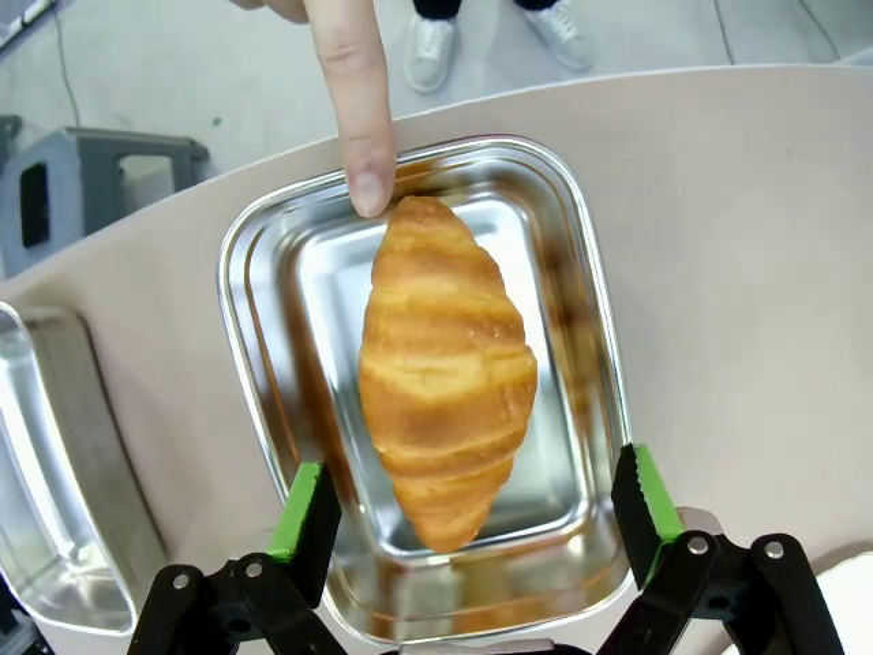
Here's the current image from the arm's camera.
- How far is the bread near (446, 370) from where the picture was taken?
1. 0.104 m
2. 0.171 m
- 2. 0.171 m
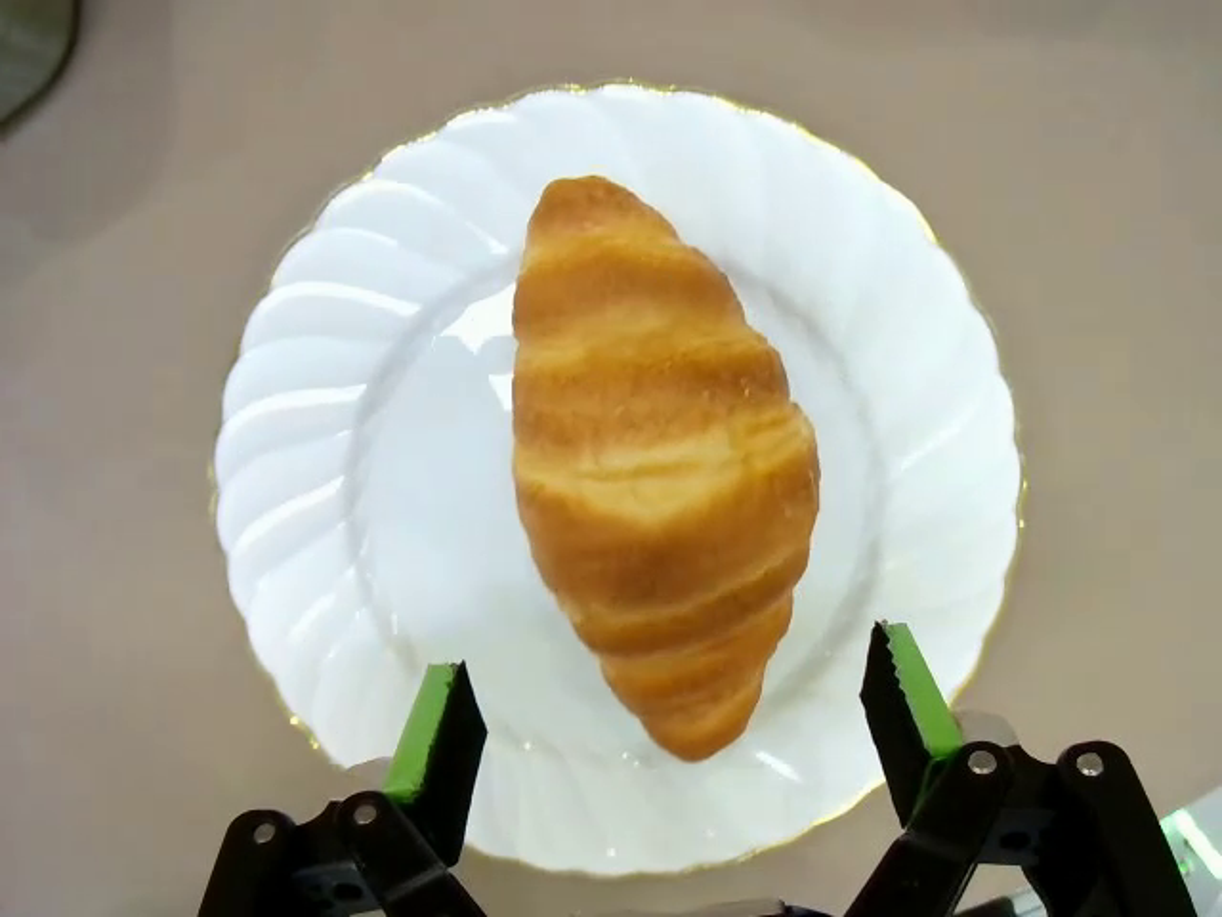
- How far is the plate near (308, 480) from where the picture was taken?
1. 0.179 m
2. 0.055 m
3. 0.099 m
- 1. 0.179 m
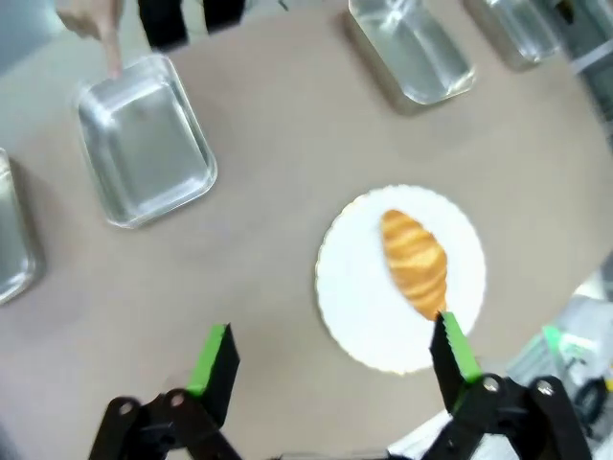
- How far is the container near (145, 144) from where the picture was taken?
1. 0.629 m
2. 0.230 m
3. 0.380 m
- 3. 0.380 m
